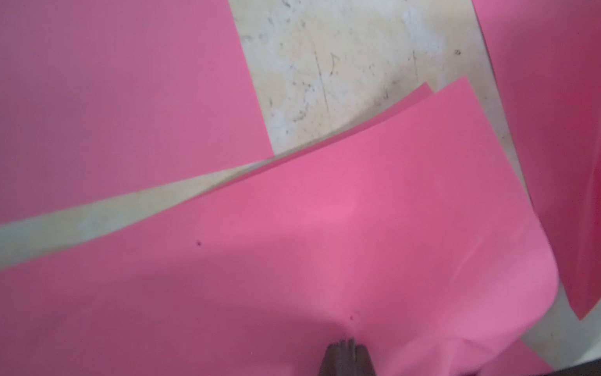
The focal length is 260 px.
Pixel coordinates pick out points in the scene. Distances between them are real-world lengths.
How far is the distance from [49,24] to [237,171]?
0.06 metres

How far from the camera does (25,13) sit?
0.08 meters

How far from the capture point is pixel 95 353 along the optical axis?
0.07m

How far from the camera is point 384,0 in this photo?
0.357 feet

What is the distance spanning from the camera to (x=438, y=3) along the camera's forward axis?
0.12 metres

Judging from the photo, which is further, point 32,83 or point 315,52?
point 315,52

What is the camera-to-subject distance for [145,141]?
0.08 metres

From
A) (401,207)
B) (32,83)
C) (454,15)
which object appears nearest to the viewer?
(32,83)

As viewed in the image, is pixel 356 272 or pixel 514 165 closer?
pixel 356 272

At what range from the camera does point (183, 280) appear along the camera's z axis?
8.0 cm

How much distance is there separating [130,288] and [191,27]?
0.07m

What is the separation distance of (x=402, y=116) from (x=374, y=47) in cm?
2.9

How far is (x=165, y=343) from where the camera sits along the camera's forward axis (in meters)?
0.08

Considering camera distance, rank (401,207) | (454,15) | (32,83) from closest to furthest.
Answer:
(32,83) → (401,207) → (454,15)

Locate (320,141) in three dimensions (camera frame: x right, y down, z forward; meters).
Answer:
(0.008, -0.016, 0.096)

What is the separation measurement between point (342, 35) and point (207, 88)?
5.4 cm

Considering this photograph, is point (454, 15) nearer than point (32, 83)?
No

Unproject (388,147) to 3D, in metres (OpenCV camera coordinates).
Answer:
(0.035, -0.014, 0.099)

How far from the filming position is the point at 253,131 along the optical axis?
9.0cm

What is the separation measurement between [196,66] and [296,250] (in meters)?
0.06

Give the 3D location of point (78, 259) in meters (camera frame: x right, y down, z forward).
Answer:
(-0.056, 0.017, 0.075)

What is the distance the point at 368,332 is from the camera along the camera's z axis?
3.51 inches

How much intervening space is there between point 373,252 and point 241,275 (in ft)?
0.15
